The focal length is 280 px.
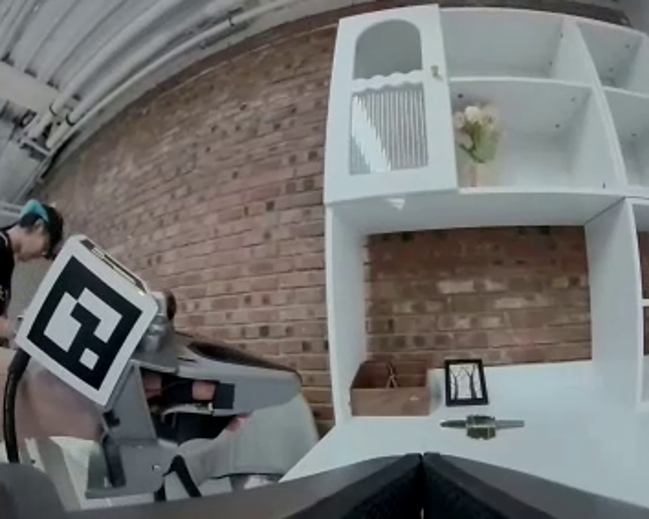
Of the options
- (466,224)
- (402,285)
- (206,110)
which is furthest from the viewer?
(206,110)

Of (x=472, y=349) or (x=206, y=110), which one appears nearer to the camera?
(x=472, y=349)

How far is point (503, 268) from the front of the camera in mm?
749

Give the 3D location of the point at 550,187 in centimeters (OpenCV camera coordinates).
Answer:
(47.4, -18.6, 47.7)

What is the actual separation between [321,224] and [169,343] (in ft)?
2.878

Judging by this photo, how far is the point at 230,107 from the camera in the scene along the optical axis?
4.598 feet

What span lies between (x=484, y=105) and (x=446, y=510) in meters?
0.871

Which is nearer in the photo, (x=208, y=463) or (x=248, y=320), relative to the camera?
(x=208, y=463)

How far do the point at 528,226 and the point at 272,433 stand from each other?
1.081m

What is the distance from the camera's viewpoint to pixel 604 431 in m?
0.265

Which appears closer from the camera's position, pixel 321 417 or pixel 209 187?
pixel 321 417

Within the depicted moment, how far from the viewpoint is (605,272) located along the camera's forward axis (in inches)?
18.70

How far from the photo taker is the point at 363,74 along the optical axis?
0.725 m

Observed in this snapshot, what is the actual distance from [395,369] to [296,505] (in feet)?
2.221

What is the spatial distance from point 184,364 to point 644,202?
856 millimetres

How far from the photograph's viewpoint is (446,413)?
0.544m

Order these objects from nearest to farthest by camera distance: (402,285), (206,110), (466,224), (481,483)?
(481,483) < (466,224) < (402,285) < (206,110)

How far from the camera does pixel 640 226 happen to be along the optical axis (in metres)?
0.479

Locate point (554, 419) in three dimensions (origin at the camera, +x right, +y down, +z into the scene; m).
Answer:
(0.466, 0.328, 0.377)

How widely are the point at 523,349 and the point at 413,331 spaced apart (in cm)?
36.7

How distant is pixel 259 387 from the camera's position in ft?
0.640

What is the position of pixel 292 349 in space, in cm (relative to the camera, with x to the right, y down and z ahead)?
(-12.6, 31.8, 100.1)

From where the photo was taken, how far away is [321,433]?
0.901 m
